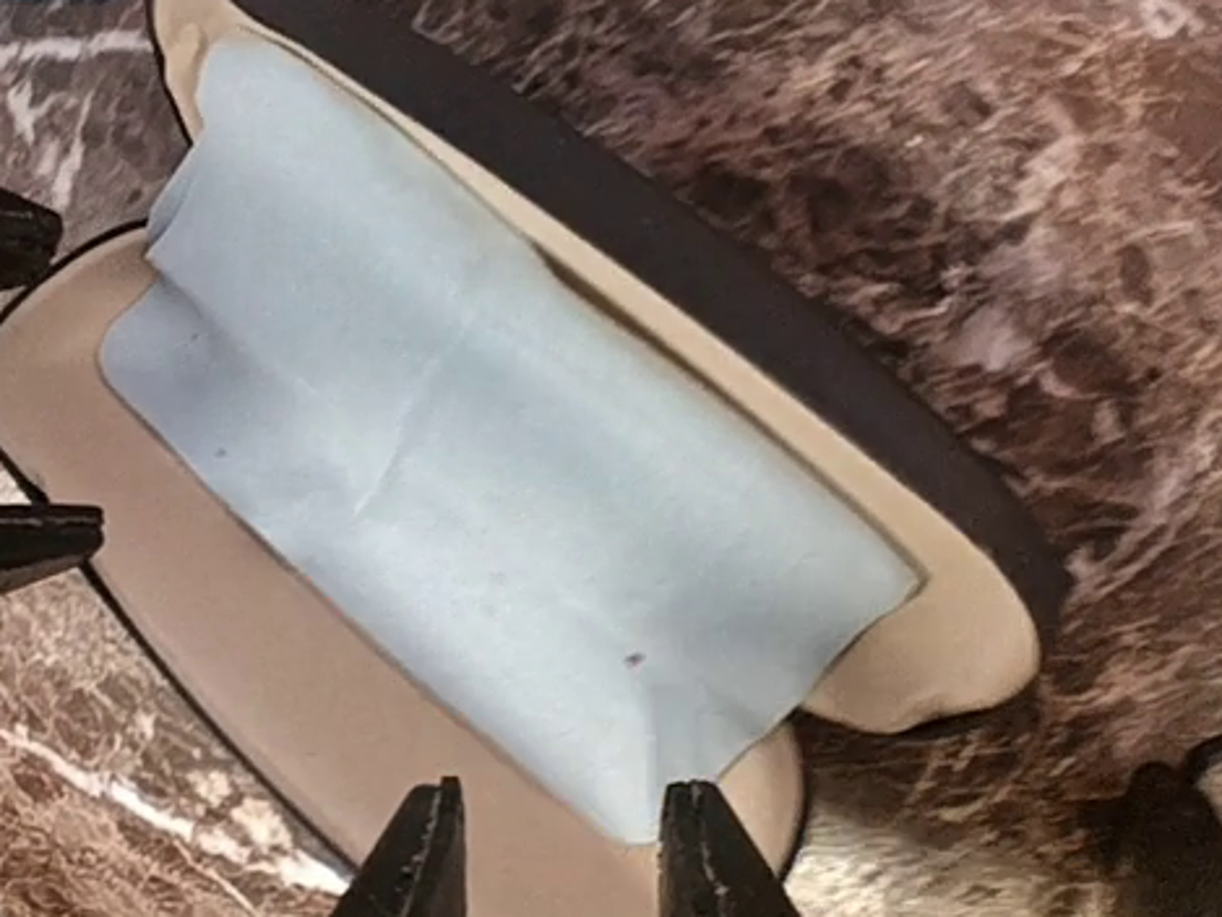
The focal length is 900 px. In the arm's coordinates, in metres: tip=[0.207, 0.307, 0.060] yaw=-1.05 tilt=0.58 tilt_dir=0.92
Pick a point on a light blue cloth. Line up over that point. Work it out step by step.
Light blue cloth: at (603, 569)
Where the gripper would land: (617, 734)
Gap right in the image ≈ -0.002 m
Gap up in the image ≈ 0.027 m
Image right, in the arm's axes = (cos(yaw), sin(yaw)) = (cos(-1.05), sin(-1.05)) = (0.498, -0.867)
Image up, in the arm's axes = (-sin(yaw), cos(yaw)) = (0.867, 0.498)
Move = gap right * image right + gap up * image up = -0.002 * (0.498, -0.867) + 0.027 * (0.867, 0.498) = (0.022, 0.015) m
New position = tip + move = (0.207, 0.307) + (0.022, 0.015) = (0.229, 0.322) m
Distance to move = sqrt(0.022^2 + 0.015^2) = 0.027 m
Lined up already (within 0.02 m)? 0.027 >= 0.02, so no
